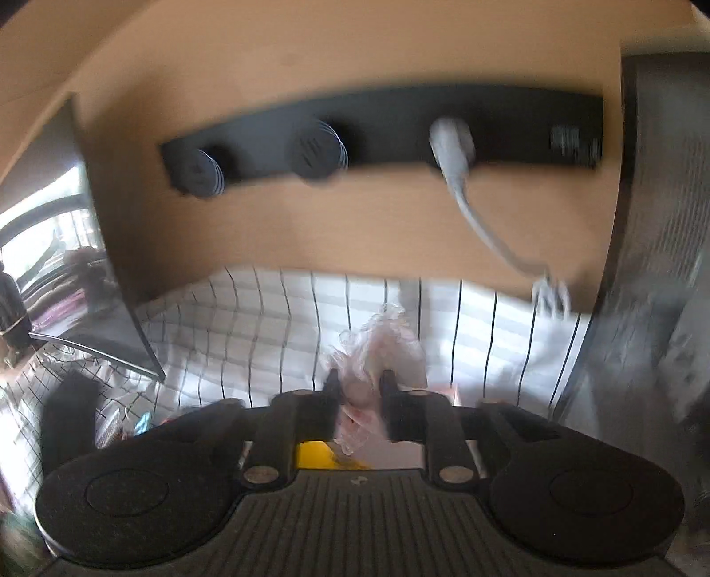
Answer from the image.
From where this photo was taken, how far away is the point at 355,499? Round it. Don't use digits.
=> Five centimetres.
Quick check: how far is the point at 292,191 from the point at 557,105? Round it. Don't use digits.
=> Twenty-eight centimetres.
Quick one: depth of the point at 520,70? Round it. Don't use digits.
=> Twenty centimetres.
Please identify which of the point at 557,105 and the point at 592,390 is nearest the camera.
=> The point at 557,105.
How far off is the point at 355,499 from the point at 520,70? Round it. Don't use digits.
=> Thirty-two centimetres.
